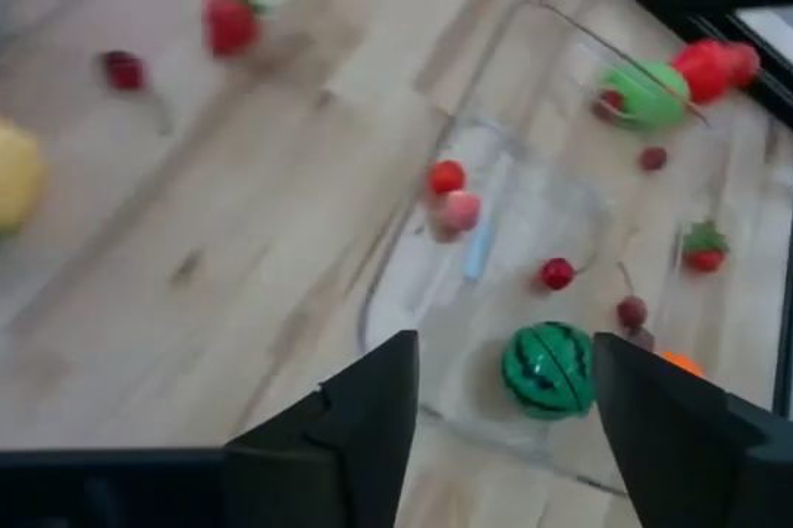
Please tell me the depth of the strawberry @ (705,242) as seen from the camera. Reply in plain English. Answer: In camera coordinates, the strawberry @ (705,242) has a depth of 40.5 centimetres.
What's the distance to the small pink fruit @ (461,203) from the camera position? Reply in plain English. Answer: From the look of it, the small pink fruit @ (461,203) is 32.3 centimetres from the camera.
width of the small pink fruit @ (461,203)? Reply in plain English. Answer: The small pink fruit @ (461,203) is approximately 2.7 centimetres in width.
